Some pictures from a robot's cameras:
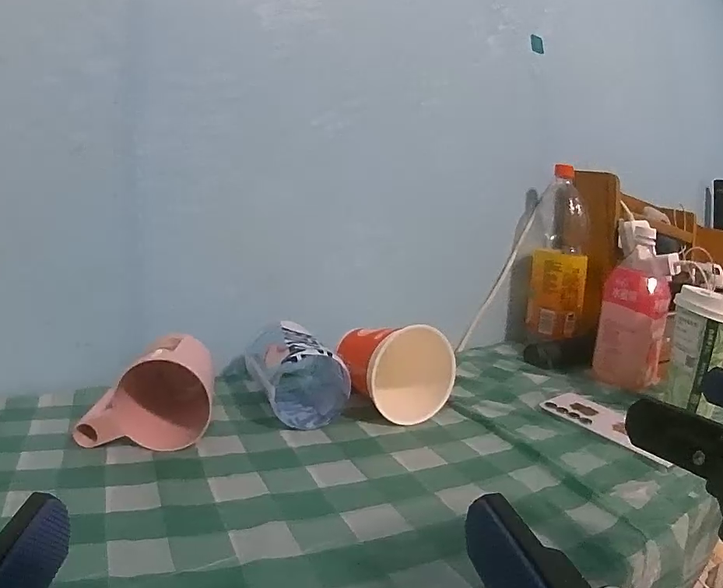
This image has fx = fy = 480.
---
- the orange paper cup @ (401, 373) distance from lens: 467 millimeters
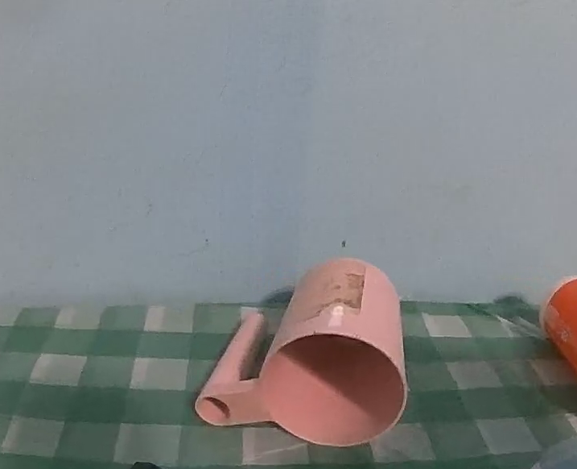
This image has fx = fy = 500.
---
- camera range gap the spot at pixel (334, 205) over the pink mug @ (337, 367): 71 millimeters
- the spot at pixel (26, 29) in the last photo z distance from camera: 284 millimeters
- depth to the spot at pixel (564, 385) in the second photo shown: 305 millimeters
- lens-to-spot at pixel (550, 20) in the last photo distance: 316 millimeters
